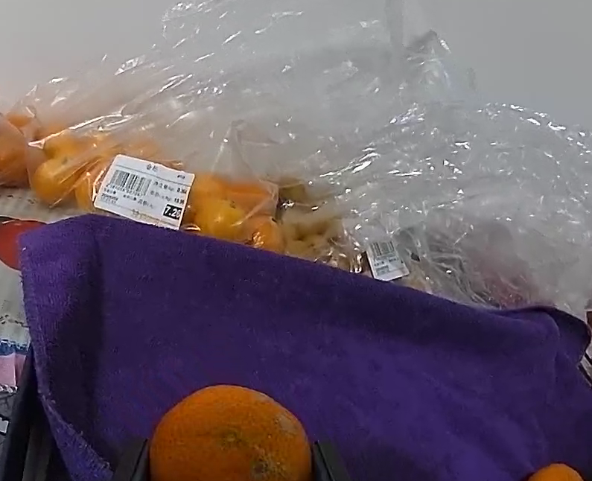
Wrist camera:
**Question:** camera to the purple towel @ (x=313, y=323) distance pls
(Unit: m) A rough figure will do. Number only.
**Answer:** 0.23

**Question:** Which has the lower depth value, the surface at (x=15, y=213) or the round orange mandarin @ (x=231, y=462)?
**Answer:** round orange mandarin @ (x=231, y=462)

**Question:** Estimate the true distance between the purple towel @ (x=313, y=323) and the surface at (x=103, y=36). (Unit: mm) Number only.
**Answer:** 244

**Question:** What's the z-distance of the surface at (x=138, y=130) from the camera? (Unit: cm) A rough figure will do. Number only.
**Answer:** 26

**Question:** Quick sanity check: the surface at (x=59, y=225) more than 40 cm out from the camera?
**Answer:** nope

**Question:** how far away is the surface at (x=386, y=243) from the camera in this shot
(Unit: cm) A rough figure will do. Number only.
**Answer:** 29

